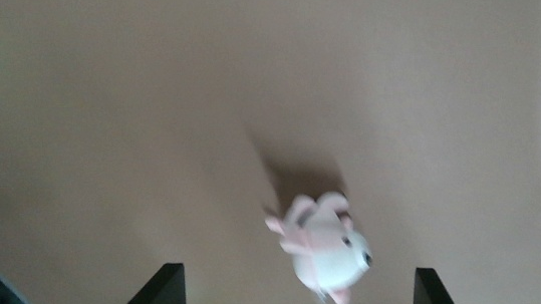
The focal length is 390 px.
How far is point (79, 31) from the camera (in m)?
0.537
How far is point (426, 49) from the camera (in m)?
0.547
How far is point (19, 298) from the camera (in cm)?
81.8
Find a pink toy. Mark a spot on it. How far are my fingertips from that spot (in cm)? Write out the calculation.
Where the fingertips would meet: at (299, 290), depth ≈ 16.4 cm
Pink toy: at (331, 254), depth ≈ 55.1 cm
Forward = object depth - fingertip depth = 55.1 - 16.4 = 38.7 cm
Right of the fingertips ≈ 2.1 cm
Down from the fingertips ≈ 9.4 cm
Straight-line distance = √(forward² + right² + down²) = √(38.7² + 2.1² + 9.4²) = 39.9 cm
